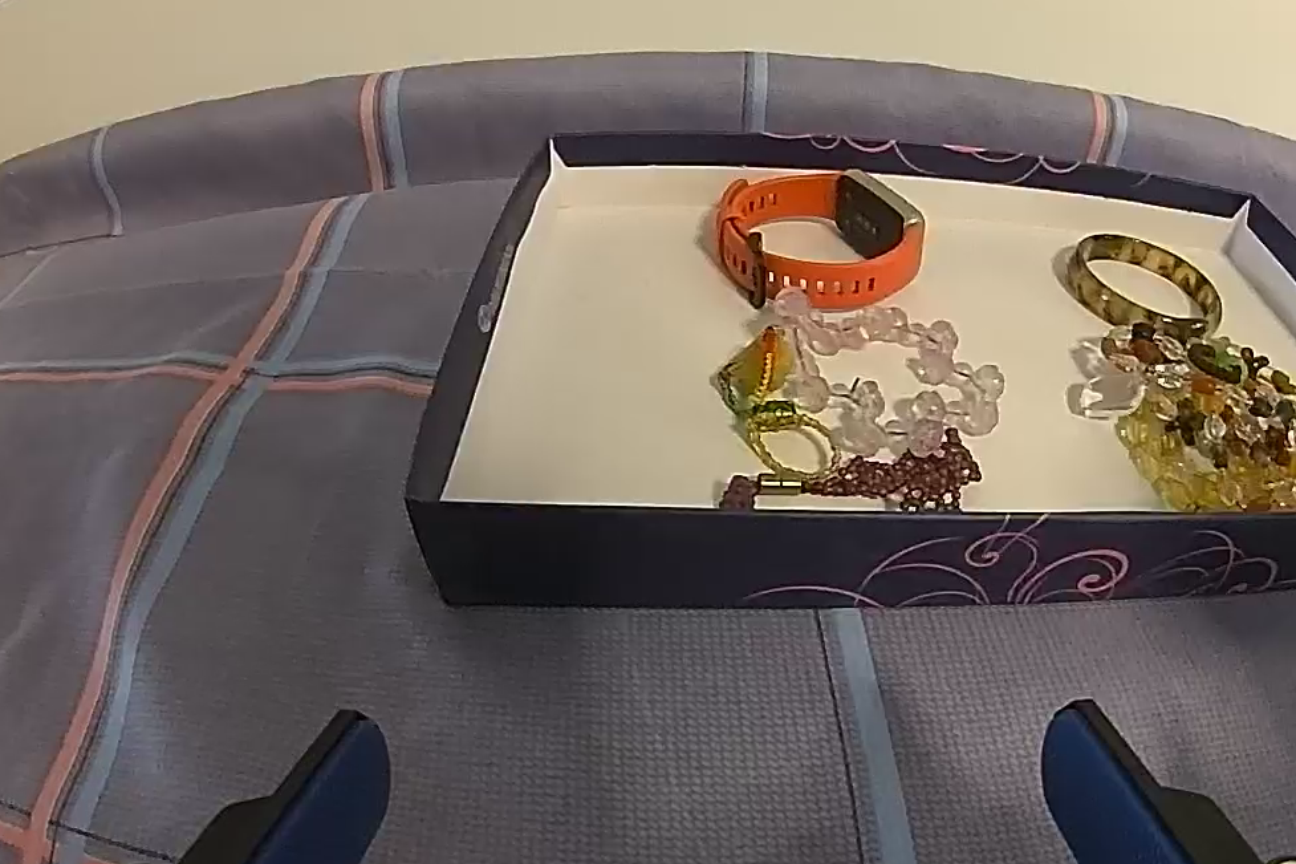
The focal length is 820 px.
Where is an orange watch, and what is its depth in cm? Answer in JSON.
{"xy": [872, 218], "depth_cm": 25.9}
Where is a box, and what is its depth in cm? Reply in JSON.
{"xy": [576, 451], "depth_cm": 19.7}
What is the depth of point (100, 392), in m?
0.208
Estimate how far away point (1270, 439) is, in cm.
19.4
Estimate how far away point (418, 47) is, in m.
0.317
